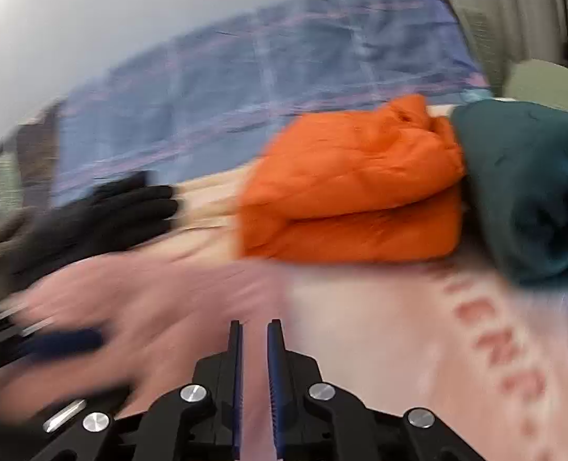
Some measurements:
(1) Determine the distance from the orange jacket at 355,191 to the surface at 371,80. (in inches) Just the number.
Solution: 30.3
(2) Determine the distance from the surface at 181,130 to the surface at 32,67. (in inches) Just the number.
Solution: 40.3
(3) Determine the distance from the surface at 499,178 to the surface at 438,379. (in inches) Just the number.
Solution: 5.9
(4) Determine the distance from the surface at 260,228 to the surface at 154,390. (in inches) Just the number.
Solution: 7.0
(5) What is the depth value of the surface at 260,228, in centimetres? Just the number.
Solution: 28.8
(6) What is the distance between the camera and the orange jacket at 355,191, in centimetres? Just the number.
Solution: 26.1
